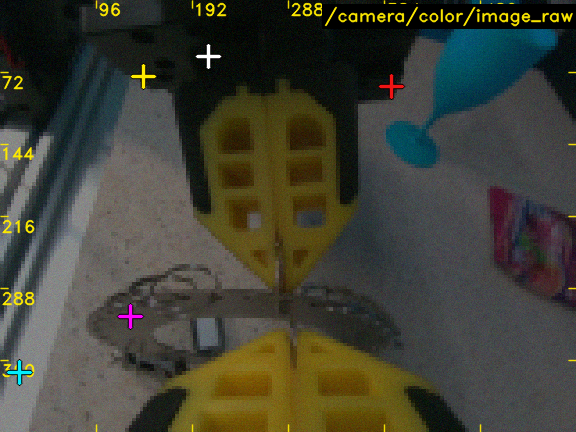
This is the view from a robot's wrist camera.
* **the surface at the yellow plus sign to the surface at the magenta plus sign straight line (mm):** 84
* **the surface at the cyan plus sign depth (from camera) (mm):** 215
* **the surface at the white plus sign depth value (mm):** 104
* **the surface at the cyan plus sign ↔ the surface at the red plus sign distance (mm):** 265
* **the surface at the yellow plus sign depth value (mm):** 119
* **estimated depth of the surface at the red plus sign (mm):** 142
